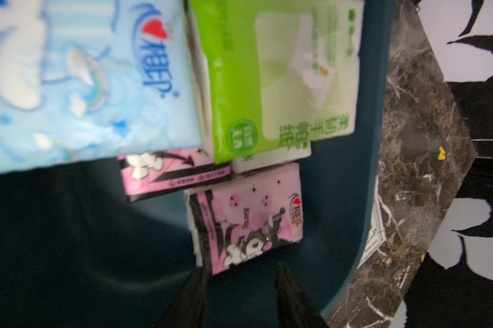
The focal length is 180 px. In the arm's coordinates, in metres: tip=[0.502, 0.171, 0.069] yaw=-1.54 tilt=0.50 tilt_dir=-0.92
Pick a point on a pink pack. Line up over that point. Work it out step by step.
Pink pack: pixel (246, 224)
Spot straight below the gripper: (231, 257)
Gap right in the picture ~ 0.011 m
Gap up in the picture ~ 0.017 m
Picture right, in the arm's axes = (cos(yaw), sin(yaw)) = (cos(-1.54), sin(-1.54)) = (0.031, -1.000)
Picture up, in the arm's axes = (-sin(yaw), cos(yaw)) = (1.000, 0.031)
Move = gap right * picture right + gap up * picture up = 0.011 * (0.031, -1.000) + 0.017 * (1.000, 0.031) = (0.017, -0.010) m
Target = tip + move = (0.502, 0.171) + (0.017, -0.010) = (0.519, 0.161) m
Distance to move = sqrt(0.017**2 + (-0.010)**2) = 0.01972 m
Lined up before moving (within 0.02 m)? 0.01972 < 0.02, so yes
